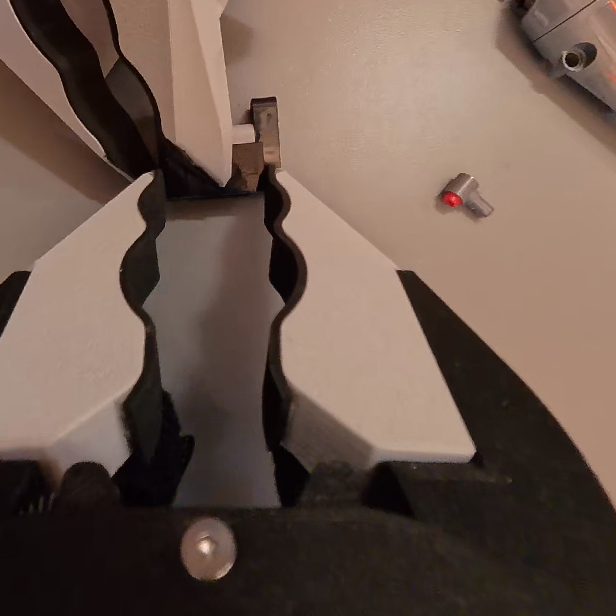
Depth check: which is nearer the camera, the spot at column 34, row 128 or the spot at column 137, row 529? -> spot at column 137, row 529
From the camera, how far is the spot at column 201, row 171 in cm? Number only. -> 13.3
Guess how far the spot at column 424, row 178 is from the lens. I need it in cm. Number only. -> 16.7
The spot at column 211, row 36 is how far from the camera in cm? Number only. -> 10.2
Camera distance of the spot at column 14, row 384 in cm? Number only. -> 6.6
